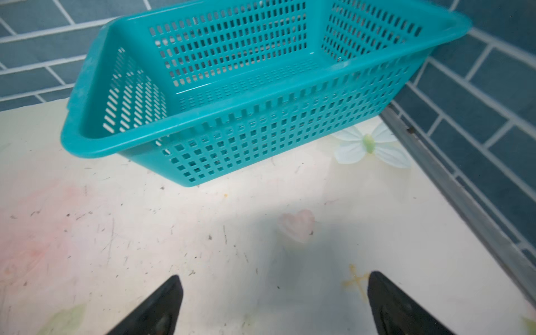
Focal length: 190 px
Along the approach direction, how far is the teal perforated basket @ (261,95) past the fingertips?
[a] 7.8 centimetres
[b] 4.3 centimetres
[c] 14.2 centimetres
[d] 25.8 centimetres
[a] 7.8 centimetres
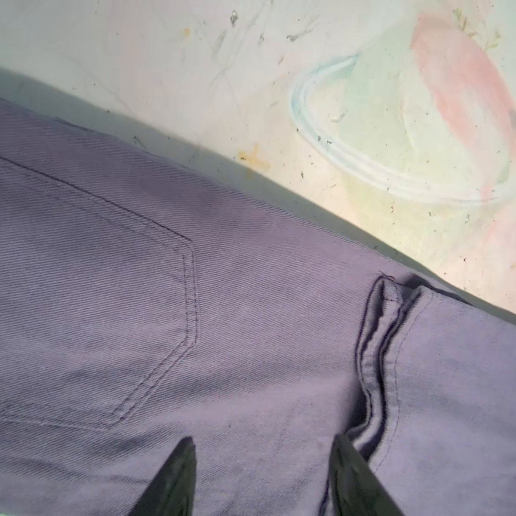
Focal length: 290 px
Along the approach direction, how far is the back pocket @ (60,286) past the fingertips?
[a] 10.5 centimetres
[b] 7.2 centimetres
[b] 7.2 centimetres
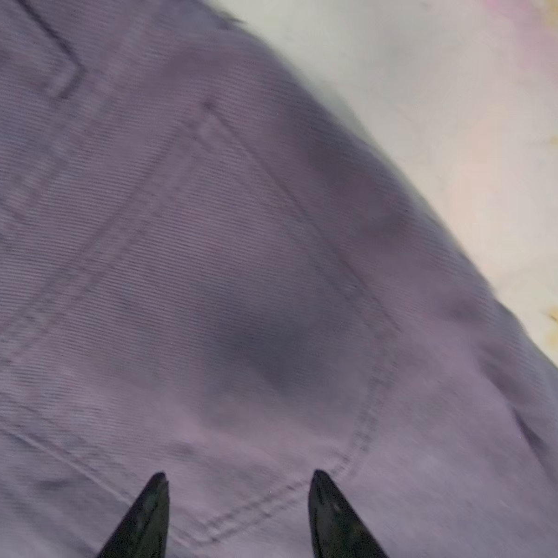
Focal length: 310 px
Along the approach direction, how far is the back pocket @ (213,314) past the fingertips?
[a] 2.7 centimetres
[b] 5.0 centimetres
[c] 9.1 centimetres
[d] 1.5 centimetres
[b] 5.0 centimetres
